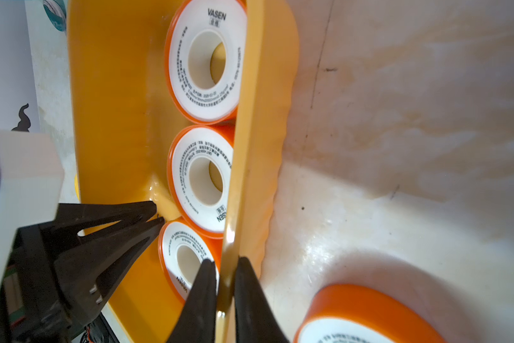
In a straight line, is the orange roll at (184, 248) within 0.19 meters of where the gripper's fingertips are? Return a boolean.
true

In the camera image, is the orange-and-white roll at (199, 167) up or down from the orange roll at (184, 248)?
up

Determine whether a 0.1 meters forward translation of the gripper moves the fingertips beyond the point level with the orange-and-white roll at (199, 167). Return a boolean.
true

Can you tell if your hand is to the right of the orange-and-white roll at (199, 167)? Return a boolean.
true

